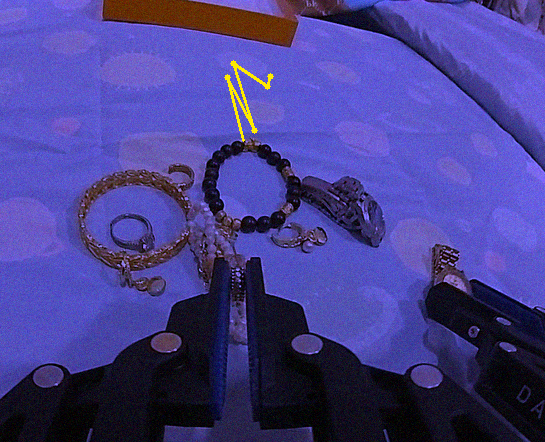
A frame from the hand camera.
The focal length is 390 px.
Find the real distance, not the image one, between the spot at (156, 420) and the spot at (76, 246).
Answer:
4.8 in
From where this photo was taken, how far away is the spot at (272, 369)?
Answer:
3.1 in
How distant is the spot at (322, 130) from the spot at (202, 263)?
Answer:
6.0 in
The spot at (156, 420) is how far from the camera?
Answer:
2.5 in
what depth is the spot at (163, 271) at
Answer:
6.5 in
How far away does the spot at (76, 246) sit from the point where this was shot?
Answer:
6.3 in
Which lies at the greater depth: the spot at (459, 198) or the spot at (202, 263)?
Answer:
the spot at (459, 198)
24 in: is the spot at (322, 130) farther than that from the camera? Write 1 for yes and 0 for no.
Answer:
0
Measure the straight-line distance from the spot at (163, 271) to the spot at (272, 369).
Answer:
4.0 in
